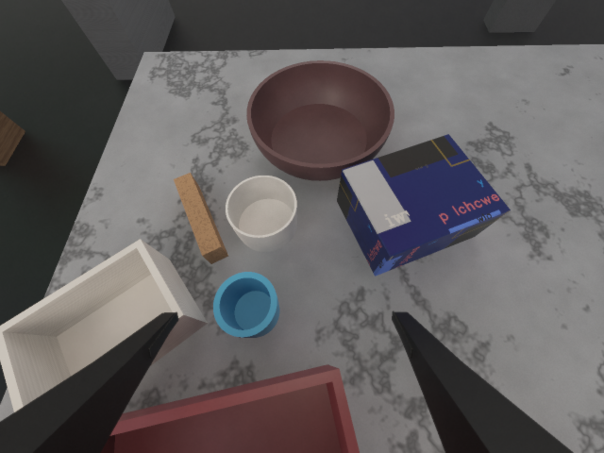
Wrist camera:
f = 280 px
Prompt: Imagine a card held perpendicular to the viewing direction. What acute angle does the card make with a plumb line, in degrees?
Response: 65 degrees

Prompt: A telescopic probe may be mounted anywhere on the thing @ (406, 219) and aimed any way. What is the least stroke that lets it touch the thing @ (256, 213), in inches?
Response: 1.5 in

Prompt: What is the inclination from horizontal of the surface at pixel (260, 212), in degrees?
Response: 0 degrees

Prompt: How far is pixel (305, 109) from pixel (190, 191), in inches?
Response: 5.7 in

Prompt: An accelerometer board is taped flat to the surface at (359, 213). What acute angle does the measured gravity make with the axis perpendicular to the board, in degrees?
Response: 90 degrees

